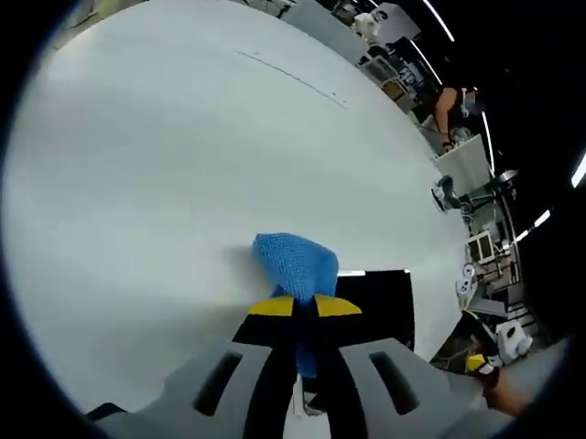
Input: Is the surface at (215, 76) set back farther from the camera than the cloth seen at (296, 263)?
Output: Yep
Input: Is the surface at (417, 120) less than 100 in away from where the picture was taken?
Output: Yep
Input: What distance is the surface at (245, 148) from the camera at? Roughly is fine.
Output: 8 in
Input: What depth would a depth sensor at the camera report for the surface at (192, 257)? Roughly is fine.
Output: 5 in
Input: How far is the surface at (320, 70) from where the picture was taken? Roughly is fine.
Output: 17 in
